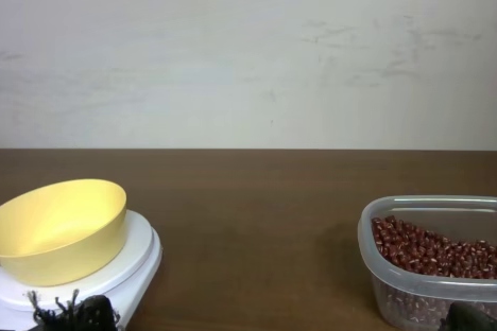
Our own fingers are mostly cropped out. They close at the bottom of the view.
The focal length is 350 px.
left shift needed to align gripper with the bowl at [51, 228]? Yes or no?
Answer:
Yes
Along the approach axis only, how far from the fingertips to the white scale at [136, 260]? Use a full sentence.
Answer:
Looking down the gripper's axis, the fingertips are behind the white scale at [136, 260] by 190 millimeters.
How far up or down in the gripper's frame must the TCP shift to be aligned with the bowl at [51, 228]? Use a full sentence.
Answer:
In gripper coordinates, the vertical correction needed to align with the bowl at [51, 228] is 107 millimeters down.
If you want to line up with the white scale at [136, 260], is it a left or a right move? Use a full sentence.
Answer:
From the hand's current position, the white scale at [136, 260] is to the left.
